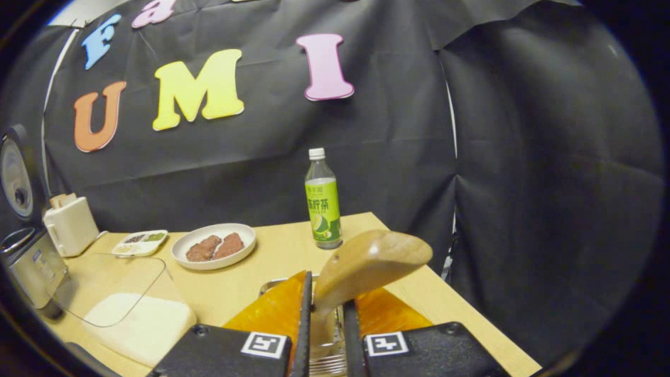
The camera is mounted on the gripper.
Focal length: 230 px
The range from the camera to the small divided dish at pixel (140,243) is 419 mm.
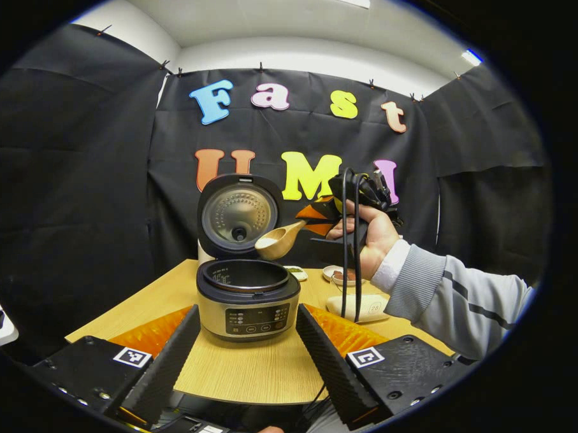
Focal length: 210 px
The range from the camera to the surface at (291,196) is 1067 mm.
